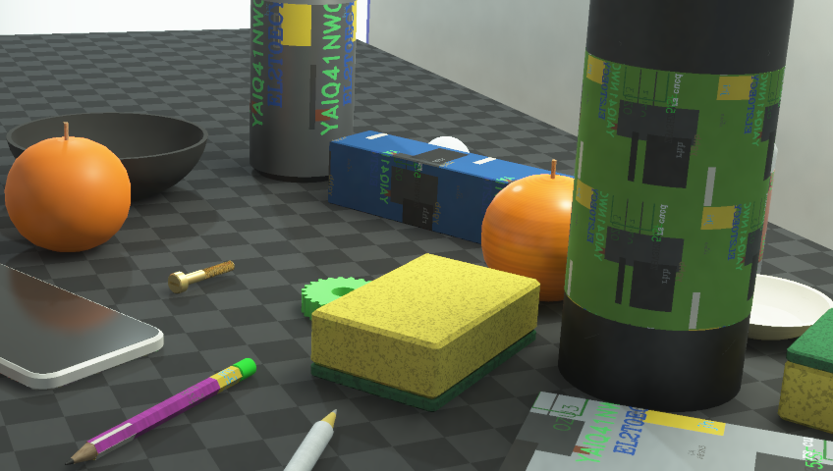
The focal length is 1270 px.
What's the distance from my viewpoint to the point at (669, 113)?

~0.533 m

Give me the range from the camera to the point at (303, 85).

~0.873 m

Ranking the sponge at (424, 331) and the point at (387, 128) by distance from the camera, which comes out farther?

the point at (387, 128)

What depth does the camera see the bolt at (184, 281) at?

~0.681 m

